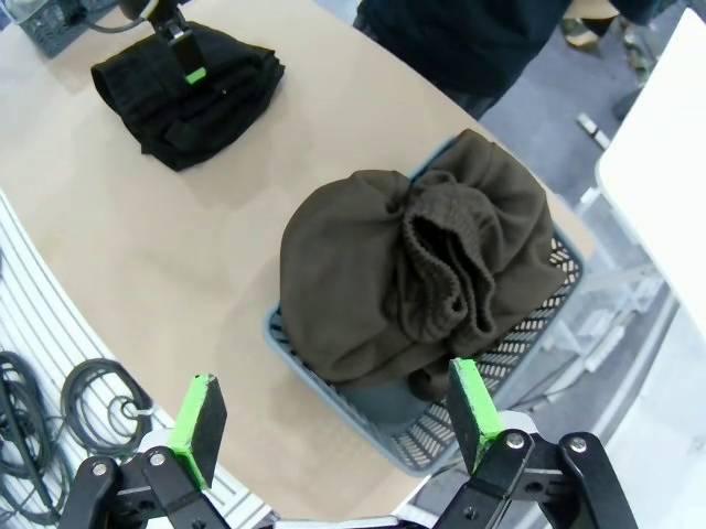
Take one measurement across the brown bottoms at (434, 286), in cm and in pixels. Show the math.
Actual size ≈ 22.1 cm
Endpoints: (334, 180), (491, 346)
Size in pixels = √((491 - 334)² + (346 - 180)²) = 228 px
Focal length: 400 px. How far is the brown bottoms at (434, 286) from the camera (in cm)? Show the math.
Depth = focal length × actual size / size in pixels = 400 × 22.1 / 228 = 38.8 cm
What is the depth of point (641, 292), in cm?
147.0
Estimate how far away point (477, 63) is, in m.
0.628
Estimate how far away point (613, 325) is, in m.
1.474
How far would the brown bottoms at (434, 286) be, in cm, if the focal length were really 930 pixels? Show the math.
Depth = focal length × actual size / size in pixels = 930 × 22.1 / 228 = 90.1 cm
